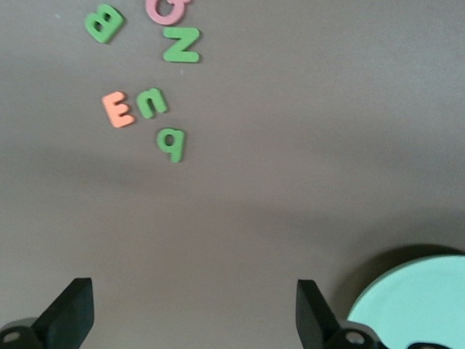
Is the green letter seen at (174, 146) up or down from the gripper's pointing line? up
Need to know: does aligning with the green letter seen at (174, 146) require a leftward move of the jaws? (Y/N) Y.
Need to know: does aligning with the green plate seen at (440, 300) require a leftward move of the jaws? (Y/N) N.
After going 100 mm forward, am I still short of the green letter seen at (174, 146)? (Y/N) Y.
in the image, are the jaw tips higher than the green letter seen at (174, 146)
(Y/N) N.
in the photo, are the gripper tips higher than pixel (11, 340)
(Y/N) Y.
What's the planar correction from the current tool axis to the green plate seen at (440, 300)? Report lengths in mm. right by 249, then down by 96
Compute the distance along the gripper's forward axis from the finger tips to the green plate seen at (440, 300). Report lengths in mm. 194
